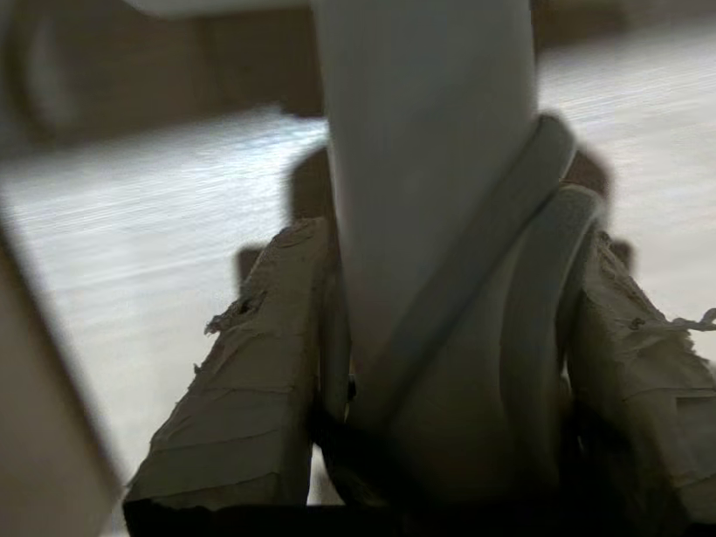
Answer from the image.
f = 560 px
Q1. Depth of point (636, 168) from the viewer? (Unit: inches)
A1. about 5.3 in

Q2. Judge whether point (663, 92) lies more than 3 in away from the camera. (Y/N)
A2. Y

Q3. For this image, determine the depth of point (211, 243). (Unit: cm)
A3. about 15.6 cm

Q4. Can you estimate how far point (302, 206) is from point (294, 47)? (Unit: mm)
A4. about 39 mm

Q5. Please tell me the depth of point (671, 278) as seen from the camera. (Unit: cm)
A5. about 14.5 cm

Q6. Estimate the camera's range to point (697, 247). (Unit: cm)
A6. about 14.0 cm

